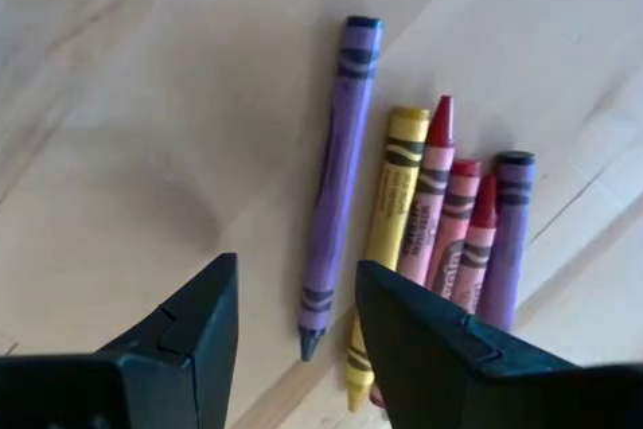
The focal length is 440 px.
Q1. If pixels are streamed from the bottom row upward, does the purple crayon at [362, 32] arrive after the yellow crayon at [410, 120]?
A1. yes

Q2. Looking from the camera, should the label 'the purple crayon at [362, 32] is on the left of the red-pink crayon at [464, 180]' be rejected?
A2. no

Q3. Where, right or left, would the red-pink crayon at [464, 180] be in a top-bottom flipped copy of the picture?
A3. right

